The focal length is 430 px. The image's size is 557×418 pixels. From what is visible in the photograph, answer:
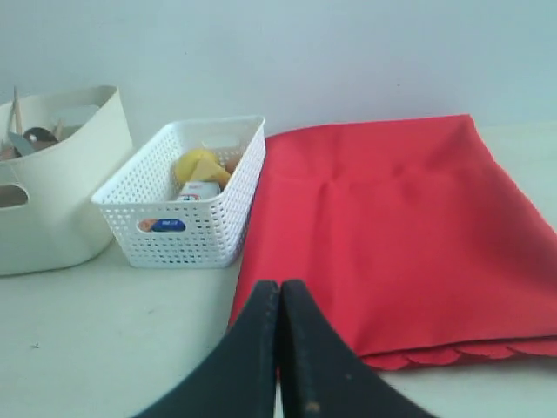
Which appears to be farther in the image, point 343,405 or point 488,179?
point 488,179

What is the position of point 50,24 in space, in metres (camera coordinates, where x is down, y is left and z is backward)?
(-0.243, 0.327, -0.628)

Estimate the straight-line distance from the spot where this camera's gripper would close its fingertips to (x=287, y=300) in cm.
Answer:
2.0

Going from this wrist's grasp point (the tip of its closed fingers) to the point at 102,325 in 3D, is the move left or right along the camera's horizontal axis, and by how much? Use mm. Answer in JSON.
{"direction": "left", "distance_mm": 165}

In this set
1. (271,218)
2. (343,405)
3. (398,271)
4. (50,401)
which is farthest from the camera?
(271,218)

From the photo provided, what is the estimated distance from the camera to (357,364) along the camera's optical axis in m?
0.077

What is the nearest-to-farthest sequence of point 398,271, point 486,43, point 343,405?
point 343,405 < point 398,271 < point 486,43

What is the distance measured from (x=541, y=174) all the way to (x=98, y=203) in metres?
0.502

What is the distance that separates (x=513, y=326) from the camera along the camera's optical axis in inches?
12.56

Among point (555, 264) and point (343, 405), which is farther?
point (555, 264)

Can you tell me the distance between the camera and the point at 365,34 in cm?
58.6

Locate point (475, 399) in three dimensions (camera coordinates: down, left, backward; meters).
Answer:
(0.141, -0.135, -0.295)

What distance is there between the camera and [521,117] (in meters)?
0.630

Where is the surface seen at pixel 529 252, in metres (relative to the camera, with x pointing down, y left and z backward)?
(0.052, -0.222, -0.380)

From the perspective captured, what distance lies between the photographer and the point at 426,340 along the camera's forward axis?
1.063ft

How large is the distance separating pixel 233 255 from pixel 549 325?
284mm

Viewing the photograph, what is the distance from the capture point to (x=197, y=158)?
570 millimetres

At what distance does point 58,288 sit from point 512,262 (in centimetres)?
44.8

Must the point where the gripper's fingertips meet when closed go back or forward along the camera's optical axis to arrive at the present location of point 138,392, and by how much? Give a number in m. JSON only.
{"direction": "forward", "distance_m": 0.216}

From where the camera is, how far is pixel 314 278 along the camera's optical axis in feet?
1.331

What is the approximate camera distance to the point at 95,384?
0.348 metres

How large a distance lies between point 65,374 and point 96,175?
21.8cm

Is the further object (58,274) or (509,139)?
(509,139)

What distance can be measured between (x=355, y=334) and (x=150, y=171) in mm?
334

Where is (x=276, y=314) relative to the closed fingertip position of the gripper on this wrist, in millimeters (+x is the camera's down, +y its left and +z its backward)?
(-6, 2, 24)

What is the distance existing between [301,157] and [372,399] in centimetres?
53.2

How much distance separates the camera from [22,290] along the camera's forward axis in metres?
0.468
